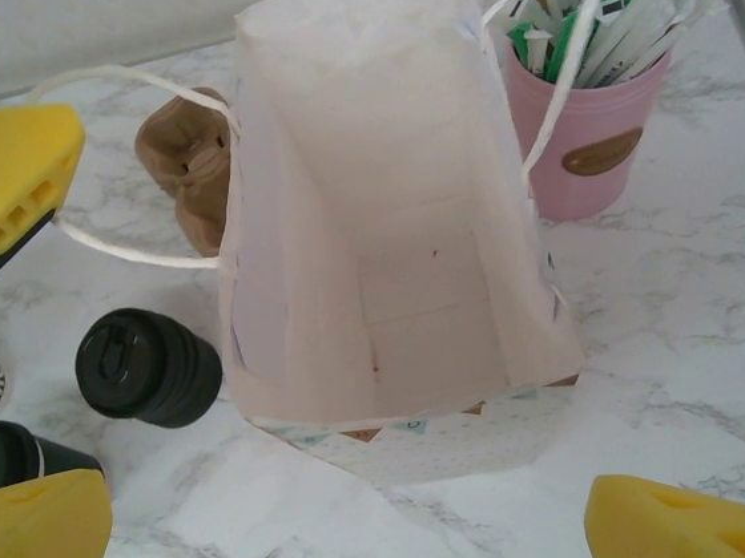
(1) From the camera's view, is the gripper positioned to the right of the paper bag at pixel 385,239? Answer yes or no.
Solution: no
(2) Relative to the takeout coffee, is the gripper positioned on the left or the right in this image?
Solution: right
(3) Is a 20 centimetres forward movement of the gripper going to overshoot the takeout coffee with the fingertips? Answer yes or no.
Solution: no
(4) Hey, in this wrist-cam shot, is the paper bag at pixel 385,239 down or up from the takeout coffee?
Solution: up
